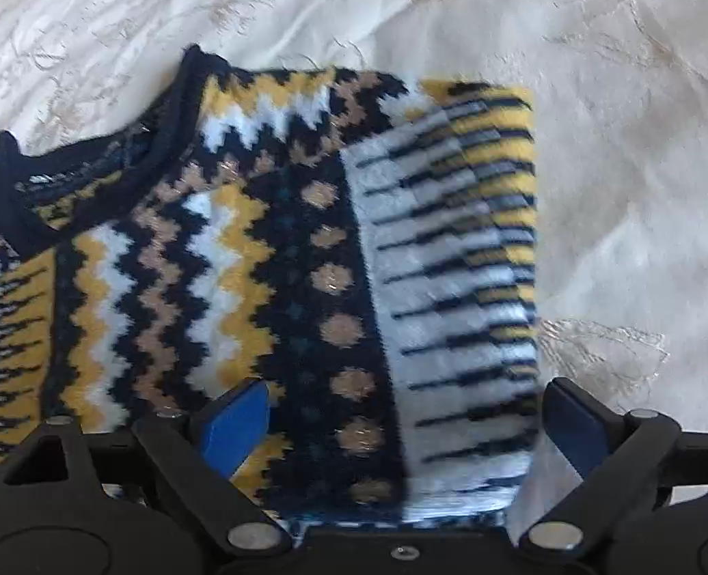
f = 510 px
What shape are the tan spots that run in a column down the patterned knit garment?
roughly round

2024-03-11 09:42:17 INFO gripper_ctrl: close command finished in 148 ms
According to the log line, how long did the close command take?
148 ms

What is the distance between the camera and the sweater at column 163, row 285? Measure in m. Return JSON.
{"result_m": 0.187}

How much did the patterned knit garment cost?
I can't tell its price from the photo.

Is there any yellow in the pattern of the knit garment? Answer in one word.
Yes

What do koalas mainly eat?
eucalyptus leaves

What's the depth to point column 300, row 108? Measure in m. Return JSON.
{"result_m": 0.202}

